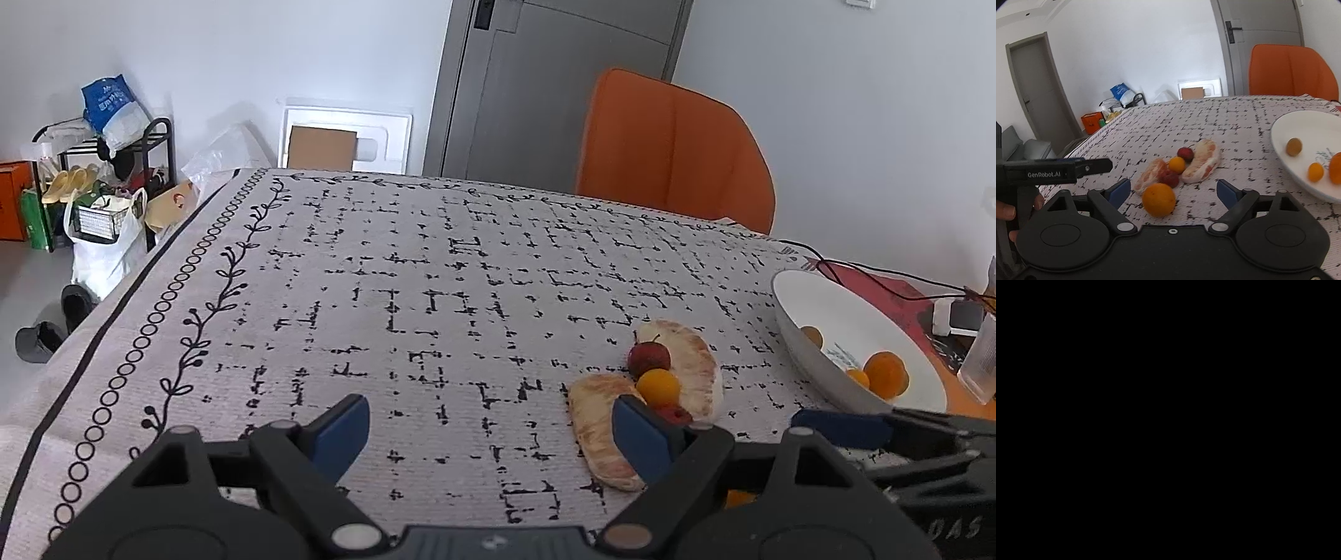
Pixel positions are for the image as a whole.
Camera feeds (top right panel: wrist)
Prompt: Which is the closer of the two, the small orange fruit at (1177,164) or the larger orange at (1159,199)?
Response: The larger orange.

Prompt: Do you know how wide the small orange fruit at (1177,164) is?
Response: Around 0.026 m.

